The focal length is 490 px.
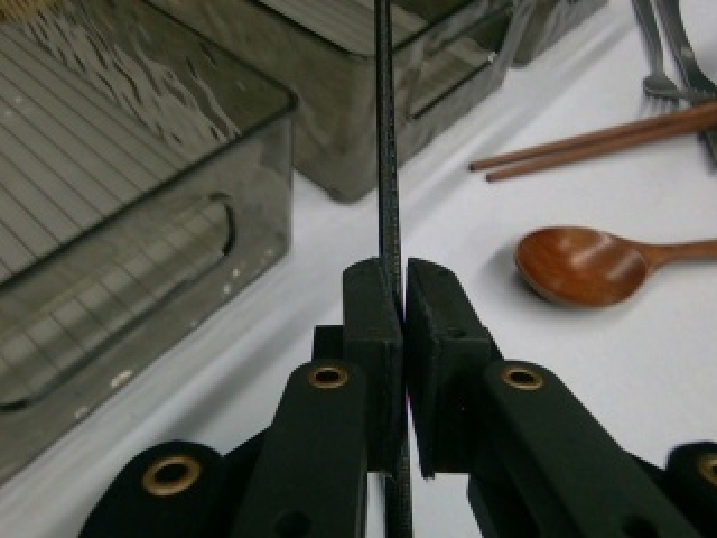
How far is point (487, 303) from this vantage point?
212 mm

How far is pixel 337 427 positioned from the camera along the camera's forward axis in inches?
2.38

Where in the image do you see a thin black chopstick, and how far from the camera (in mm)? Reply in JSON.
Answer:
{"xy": [386, 135], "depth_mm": 134}

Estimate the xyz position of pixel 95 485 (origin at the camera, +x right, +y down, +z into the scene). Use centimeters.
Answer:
(-8.6, 7.1, 15.6)

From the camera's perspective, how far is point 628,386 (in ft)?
0.648

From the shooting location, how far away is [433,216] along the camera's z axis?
23.7cm

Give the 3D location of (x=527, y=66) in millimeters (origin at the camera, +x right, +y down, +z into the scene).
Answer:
(111, -133, 320)

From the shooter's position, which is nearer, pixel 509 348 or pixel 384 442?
pixel 384 442

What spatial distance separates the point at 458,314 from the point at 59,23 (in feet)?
0.872

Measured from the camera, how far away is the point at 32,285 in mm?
112

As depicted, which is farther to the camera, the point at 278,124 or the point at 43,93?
the point at 43,93

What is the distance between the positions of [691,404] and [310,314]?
6.22 inches

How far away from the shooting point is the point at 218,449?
0.547 ft

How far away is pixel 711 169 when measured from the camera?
281 mm

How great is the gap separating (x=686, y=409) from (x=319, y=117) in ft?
0.625

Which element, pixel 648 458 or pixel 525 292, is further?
pixel 525 292

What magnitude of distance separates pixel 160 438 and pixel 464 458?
4.91 inches

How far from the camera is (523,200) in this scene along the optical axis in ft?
0.820
